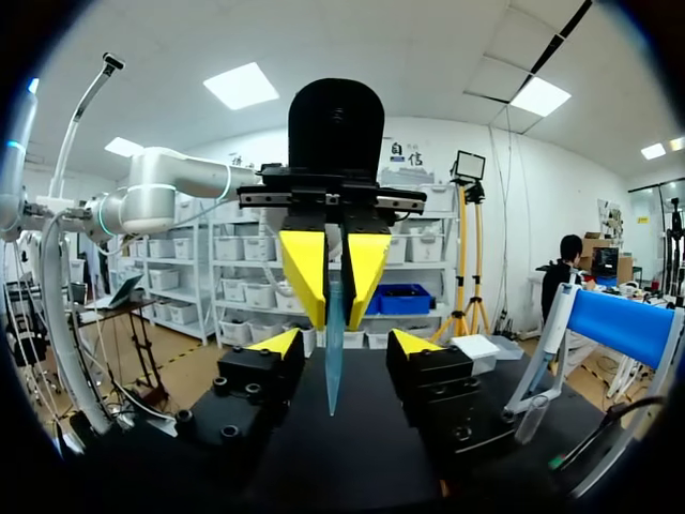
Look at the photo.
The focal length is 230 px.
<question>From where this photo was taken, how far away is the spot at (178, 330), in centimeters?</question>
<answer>224.5</answer>
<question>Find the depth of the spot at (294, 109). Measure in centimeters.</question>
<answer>13.1</answer>
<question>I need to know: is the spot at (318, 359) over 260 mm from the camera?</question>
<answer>Yes.</answer>
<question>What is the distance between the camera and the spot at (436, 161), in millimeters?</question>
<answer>2270</answer>
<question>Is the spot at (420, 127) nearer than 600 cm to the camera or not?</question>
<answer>Yes.</answer>
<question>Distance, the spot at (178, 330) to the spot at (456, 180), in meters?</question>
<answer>3.567</answer>
